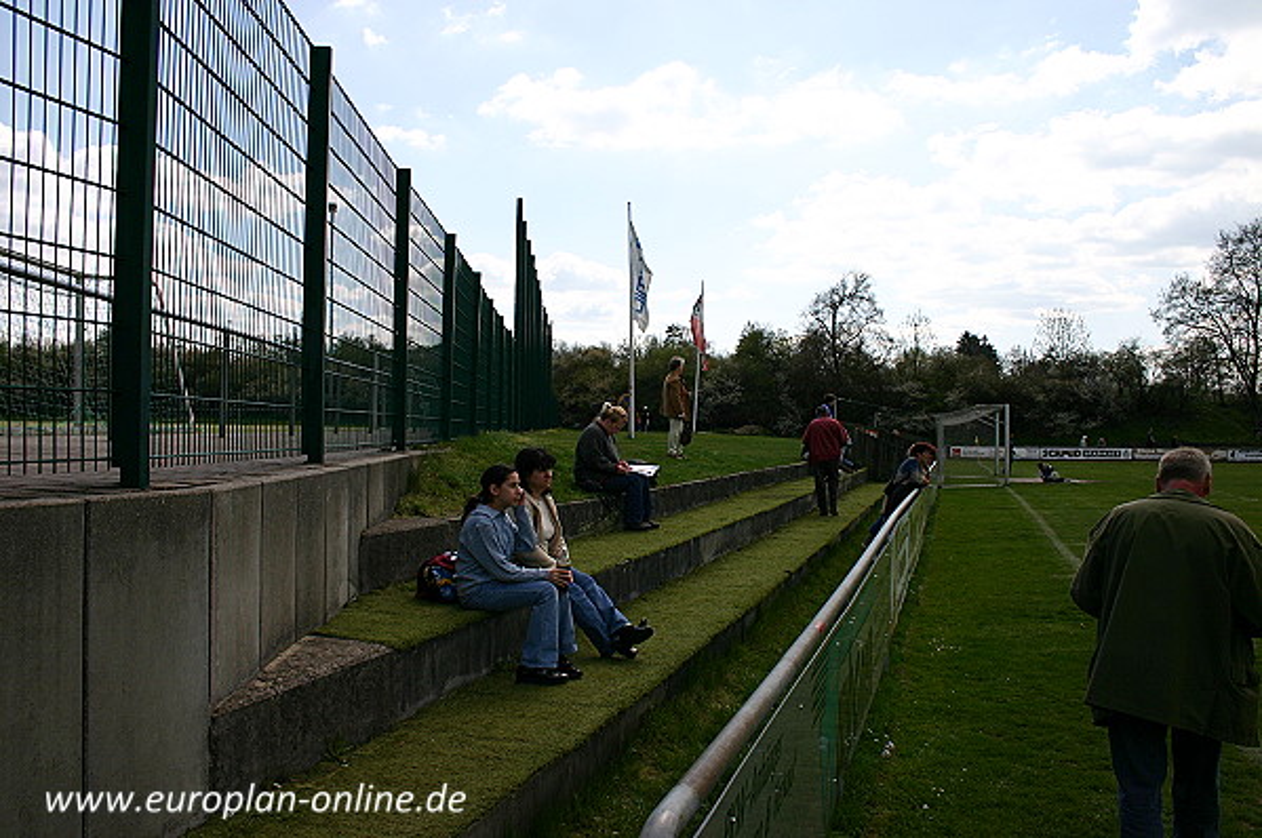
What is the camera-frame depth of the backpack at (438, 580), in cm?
670.3
